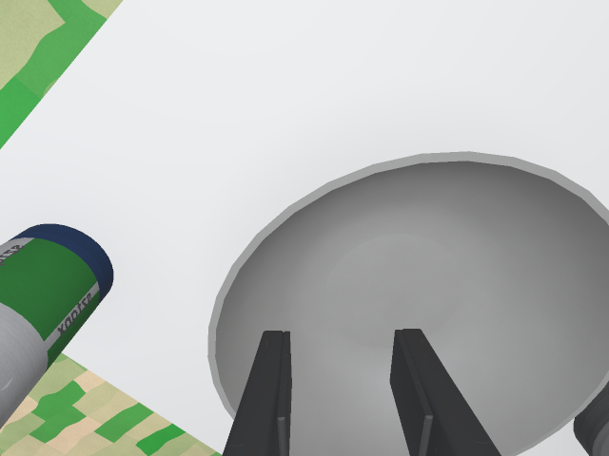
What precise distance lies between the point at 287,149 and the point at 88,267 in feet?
0.342

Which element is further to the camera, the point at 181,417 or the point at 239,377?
the point at 181,417

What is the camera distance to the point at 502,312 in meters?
0.185

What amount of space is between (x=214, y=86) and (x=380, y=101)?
6.8 centimetres

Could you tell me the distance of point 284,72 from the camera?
0.475ft

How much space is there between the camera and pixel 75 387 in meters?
0.216

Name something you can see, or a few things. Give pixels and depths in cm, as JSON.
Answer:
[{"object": "bowl", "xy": [439, 272], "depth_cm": 18.2}]

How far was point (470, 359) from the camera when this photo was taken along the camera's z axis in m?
0.197

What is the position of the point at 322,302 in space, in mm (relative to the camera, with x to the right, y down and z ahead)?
(9, 39, 188)

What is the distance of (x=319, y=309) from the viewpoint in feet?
0.623

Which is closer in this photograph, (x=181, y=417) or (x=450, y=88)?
(x=450, y=88)

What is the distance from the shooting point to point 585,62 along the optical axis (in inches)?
5.75

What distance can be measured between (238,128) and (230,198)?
32mm

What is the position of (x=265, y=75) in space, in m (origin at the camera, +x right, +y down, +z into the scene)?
(-0.015, -0.061, 0.145)

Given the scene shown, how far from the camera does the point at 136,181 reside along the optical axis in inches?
6.39

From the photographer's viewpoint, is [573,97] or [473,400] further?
[473,400]

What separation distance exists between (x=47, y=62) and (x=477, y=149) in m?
0.181

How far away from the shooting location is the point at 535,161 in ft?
0.535
